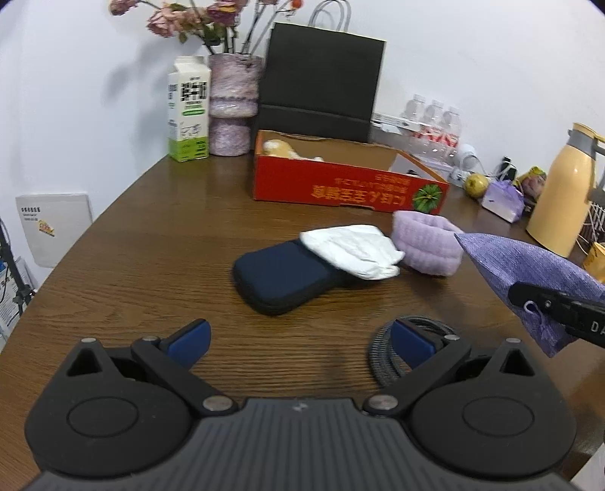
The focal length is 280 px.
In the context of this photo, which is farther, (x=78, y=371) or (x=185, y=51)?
(x=185, y=51)

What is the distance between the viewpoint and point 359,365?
200mm

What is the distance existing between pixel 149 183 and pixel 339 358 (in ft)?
1.39

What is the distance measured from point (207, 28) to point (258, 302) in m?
0.57

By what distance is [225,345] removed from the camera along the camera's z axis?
0.656 ft

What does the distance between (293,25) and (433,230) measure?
0.52 metres

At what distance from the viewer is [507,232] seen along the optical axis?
0.50 m

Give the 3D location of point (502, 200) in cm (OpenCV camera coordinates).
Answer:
(49.2, -12.5, 55.5)

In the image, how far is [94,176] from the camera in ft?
2.25

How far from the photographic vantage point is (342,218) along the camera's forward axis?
404 mm

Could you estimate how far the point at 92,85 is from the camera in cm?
53.1

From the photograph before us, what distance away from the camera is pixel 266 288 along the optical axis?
0.733 feet

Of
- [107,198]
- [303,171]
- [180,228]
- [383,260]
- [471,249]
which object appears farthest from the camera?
[107,198]

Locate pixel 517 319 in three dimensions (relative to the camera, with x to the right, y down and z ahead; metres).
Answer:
(0.262, 0.082, 0.261)

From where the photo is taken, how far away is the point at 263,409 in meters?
0.06

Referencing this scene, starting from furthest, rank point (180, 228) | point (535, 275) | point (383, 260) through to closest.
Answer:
point (180, 228)
point (383, 260)
point (535, 275)

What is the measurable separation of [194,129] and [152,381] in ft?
1.88

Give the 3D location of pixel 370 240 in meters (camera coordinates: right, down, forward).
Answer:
(0.072, -0.012, 0.288)

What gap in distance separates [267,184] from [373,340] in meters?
0.28

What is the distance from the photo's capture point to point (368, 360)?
0.670ft

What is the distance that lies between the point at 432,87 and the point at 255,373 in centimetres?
81.4

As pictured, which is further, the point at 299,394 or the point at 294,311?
the point at 294,311

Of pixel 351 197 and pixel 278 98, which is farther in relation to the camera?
pixel 278 98
